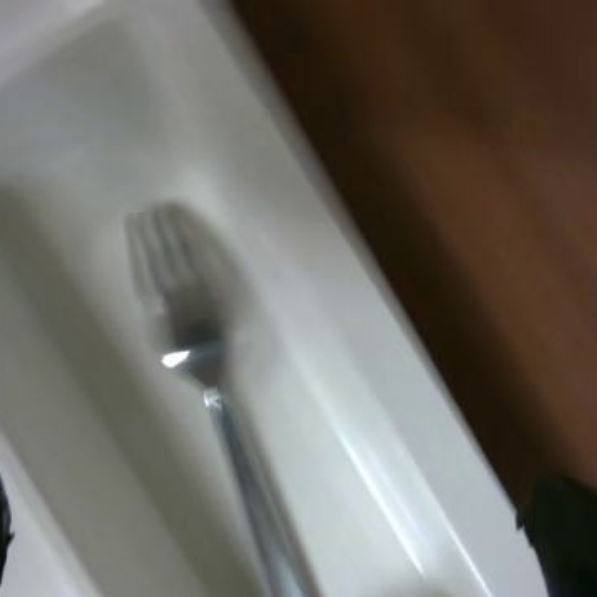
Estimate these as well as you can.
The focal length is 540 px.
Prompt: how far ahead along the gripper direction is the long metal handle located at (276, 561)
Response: Approx. 2.8 in.

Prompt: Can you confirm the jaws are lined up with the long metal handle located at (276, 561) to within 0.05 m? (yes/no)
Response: No

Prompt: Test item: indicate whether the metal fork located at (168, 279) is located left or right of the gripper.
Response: Left, judging by the image.

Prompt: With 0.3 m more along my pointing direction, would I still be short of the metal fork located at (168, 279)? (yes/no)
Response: No

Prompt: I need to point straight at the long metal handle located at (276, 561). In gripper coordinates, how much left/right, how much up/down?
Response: Move 0.1 in to the right and 4.2 in down.

